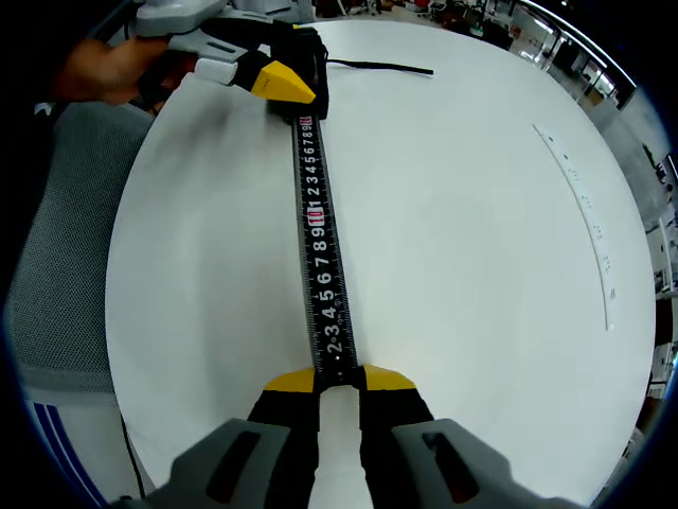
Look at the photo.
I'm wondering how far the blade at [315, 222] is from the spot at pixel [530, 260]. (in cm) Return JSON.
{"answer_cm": 17.6}

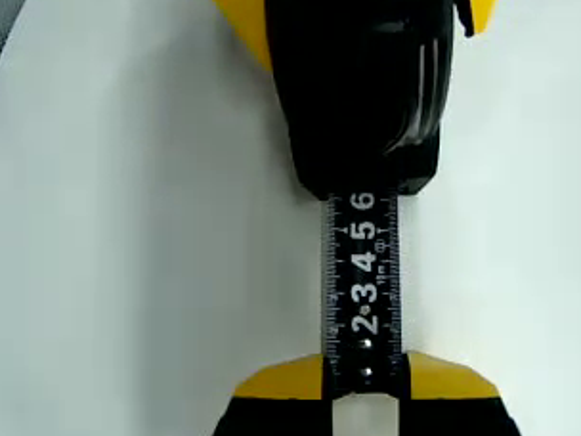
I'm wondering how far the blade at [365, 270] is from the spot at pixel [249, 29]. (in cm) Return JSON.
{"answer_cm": 7.9}

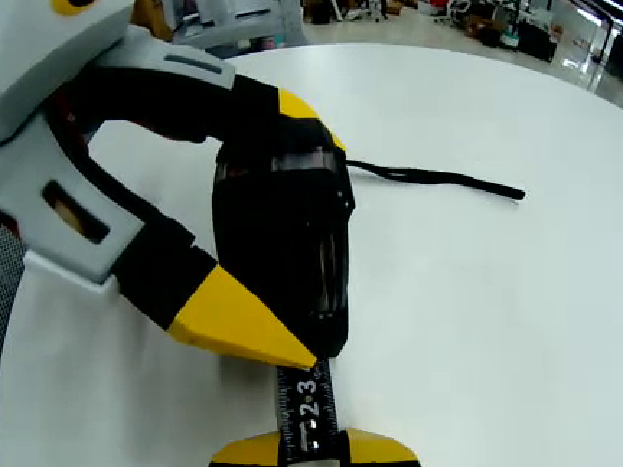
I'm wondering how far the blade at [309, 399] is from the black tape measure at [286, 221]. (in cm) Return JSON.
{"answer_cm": 7.2}

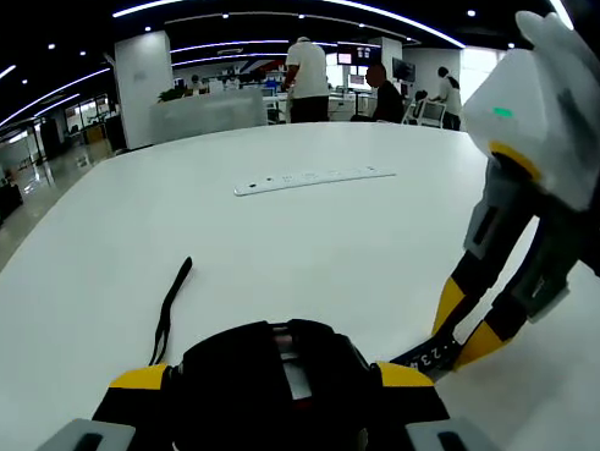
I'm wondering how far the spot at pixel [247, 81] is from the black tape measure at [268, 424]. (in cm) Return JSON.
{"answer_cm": 576.1}

